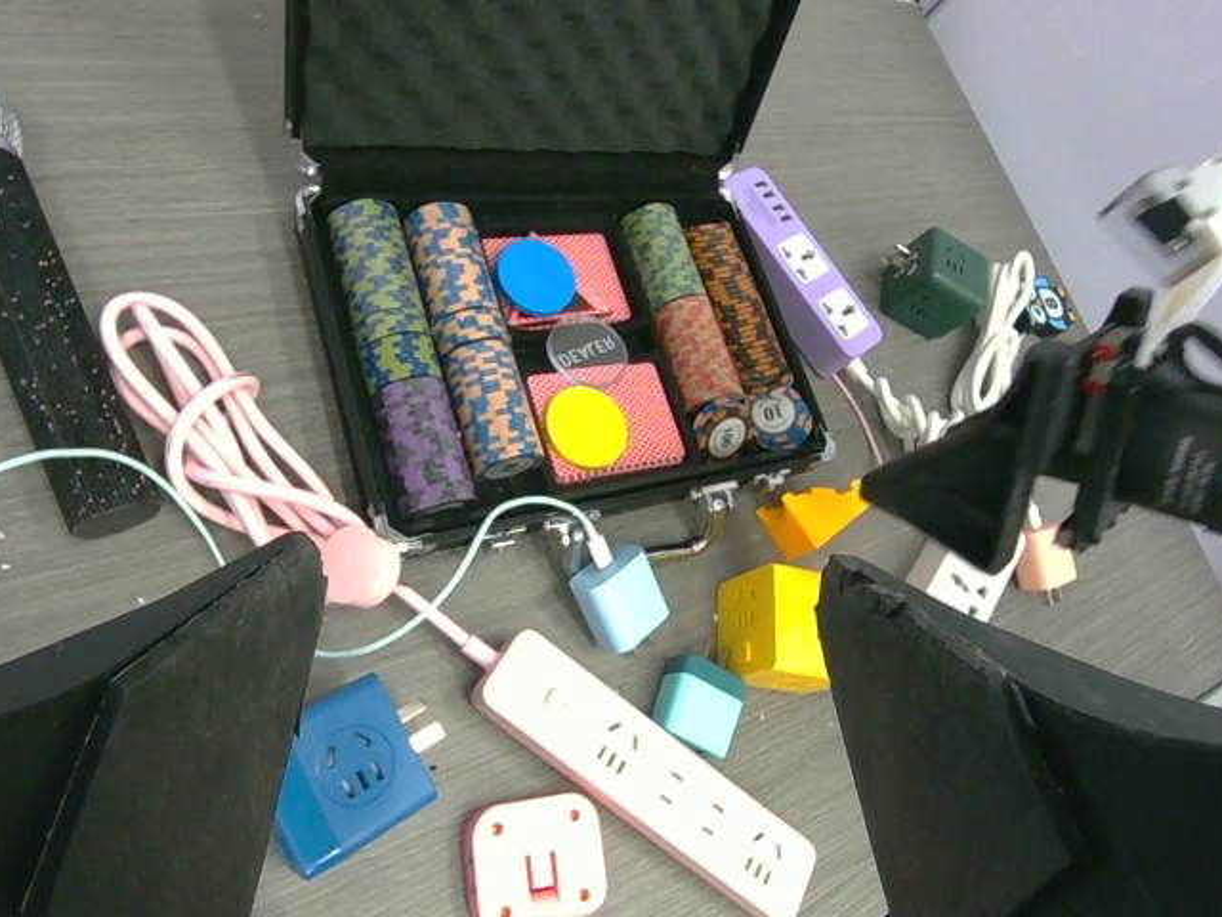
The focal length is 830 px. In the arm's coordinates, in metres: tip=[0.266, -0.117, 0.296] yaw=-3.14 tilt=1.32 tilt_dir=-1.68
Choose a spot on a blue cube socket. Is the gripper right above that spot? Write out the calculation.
Blue cube socket: at (359, 784)
Where the gripper would land: (359, 713)
Offset right in the picture ≈ 0.003 m
Offset up in the picture ≈ -0.027 m
Picture right, in the arm's axes = (cos(yaw), sin(yaw)) = (cos(-3.14), sin(-3.14)) = (-1.000, -0.002)
Picture up, in the arm's axes = (-sin(yaw), cos(yaw)) = (0.002, -1.000)
Move = offset right · picture right + offset up · picture up = 0.003 · (-1.000, -0.002) + (-0.027) · (0.002, -1.000) = (-0.003, 0.027) m
Target = tip + move = (0.266, -0.117) + (-0.003, 0.027) = (0.263, -0.090) m
Distance to move = √((-0.003)² + 0.027²) = 0.027 m
Lined up (within 0.02 m)? 0.027 ≥ 0.02, so no
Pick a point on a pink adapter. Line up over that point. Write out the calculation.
Pink adapter: at (535, 845)
Where the gripper would land: (359, 713)
Offset right in the picture ≈ 0.095 m
Offset up in the picture ≈ -0.050 m
Picture right, in the arm's axes = (cos(yaw), sin(yaw)) = (cos(-3.14), sin(-3.14)) = (-1.000, -0.002)
Picture up, in the arm's axes = (-sin(yaw), cos(yaw)) = (0.002, -1.000)
Move = offset right · picture right + offset up · picture up = 0.095 · (-1.000, -0.002) + (-0.050) · (0.002, -1.000) = (-0.095, 0.050) m
Target = tip + move = (0.266, -0.117) + (-0.095, 0.050) = (0.171, -0.067) m
Distance to move = √((-0.095)² + 0.050²) = 0.107 m
Lined up to begin with (within 0.02 m)? 0.107 ≥ 0.02, so no
